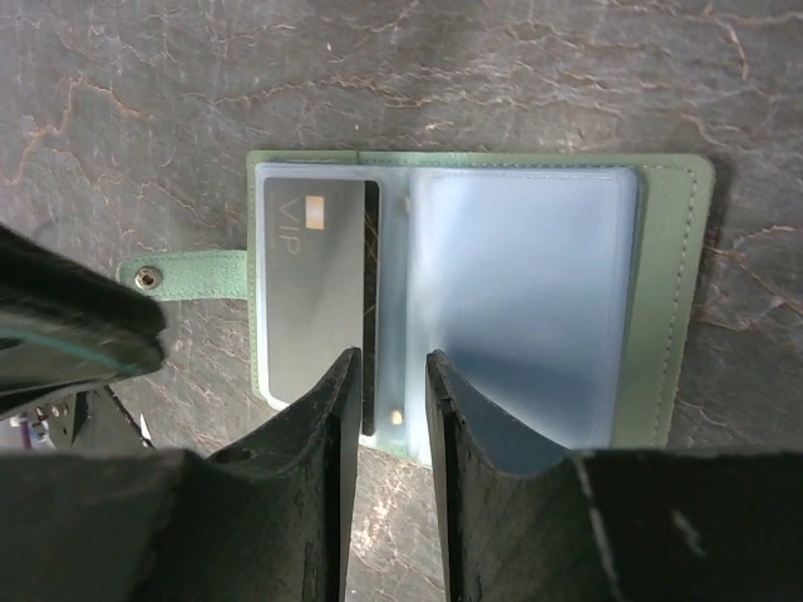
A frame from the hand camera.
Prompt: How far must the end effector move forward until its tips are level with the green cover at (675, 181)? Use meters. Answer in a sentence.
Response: Measured along the approach axis, the fingertips are short of the green cover at (675, 181) by 0.011 meters.

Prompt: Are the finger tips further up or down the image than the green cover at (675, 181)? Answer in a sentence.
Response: The finger tips are further down in the image.

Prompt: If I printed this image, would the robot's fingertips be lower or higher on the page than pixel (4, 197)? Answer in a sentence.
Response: The robot's fingertips are lower in the image.

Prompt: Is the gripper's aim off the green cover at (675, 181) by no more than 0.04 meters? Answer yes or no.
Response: No.

